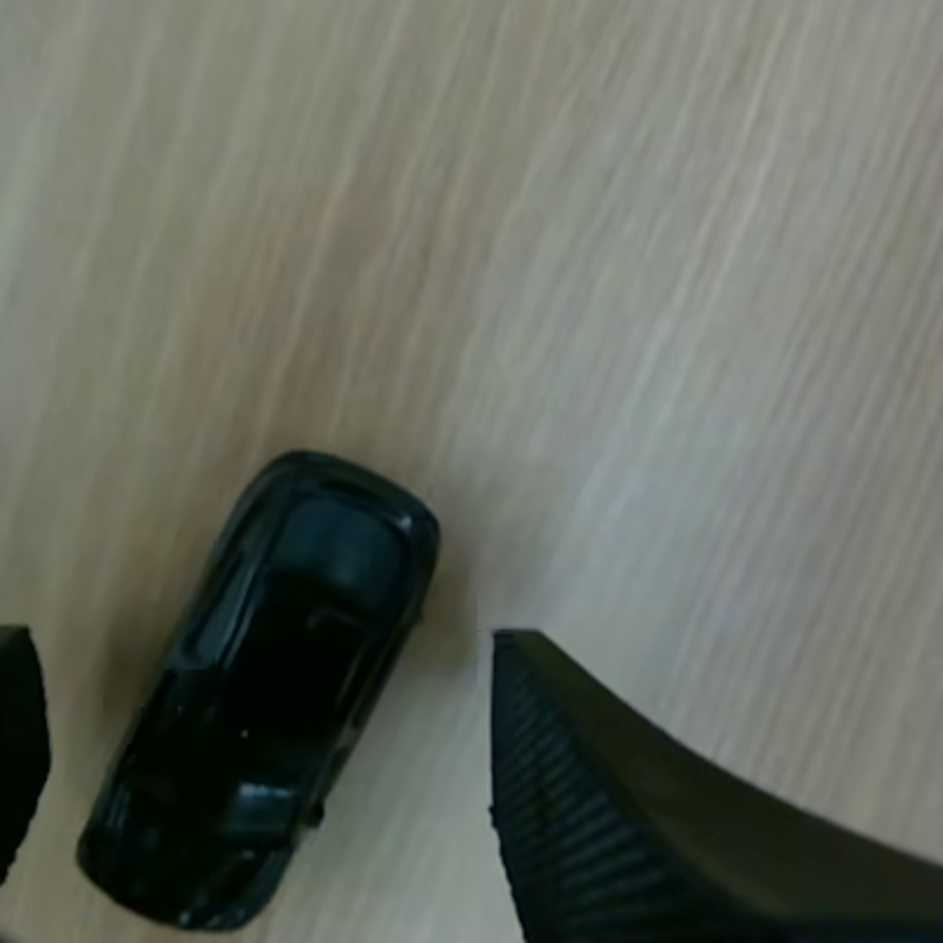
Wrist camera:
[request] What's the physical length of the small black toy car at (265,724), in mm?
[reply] ~68 millimetres.
